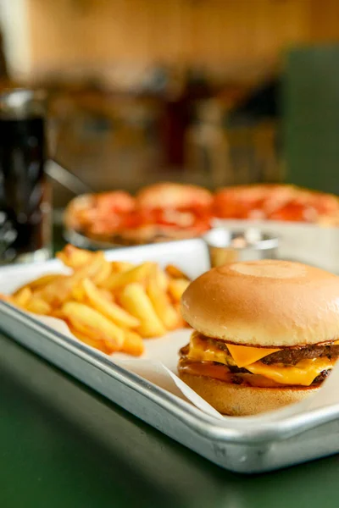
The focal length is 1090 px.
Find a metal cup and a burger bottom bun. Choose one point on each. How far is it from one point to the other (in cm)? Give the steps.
Metal cup: pixel (240, 245), depth ~ 99.2 cm
Burger bottom bun: pixel (243, 394), depth ~ 71.6 cm
Offset in the image plane ~ 10.1 cm
Depth offset = 99.2 - 71.6 = 27.6 cm
Total distance = sqrt(offset in the image plane**2 + depth offset**2) = sqrt(10.1**2 + 27.6**2) = 29.4 cm
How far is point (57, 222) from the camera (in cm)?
136.5
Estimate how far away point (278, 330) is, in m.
0.711
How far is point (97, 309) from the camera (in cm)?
83.2
